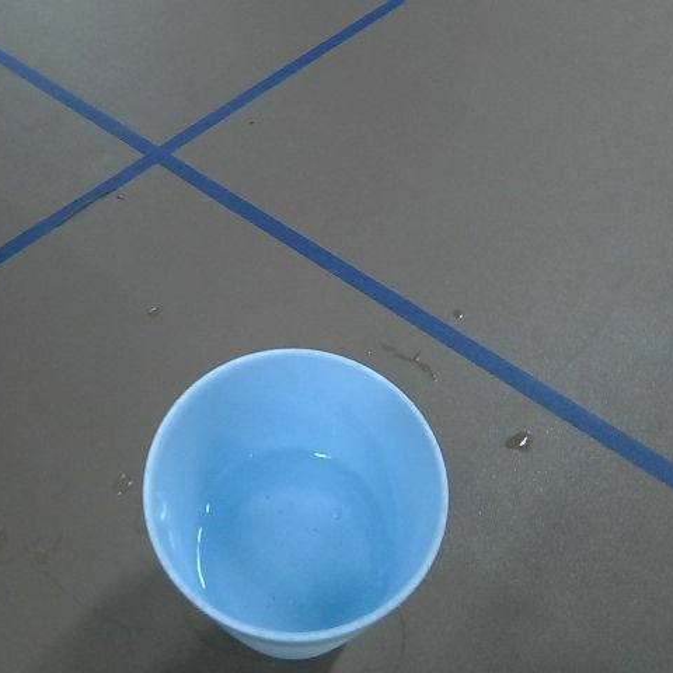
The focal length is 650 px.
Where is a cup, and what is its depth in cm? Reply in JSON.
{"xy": [297, 490], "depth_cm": 23.5}
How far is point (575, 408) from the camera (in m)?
0.263
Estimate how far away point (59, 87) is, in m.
0.414
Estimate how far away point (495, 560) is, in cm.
22.9
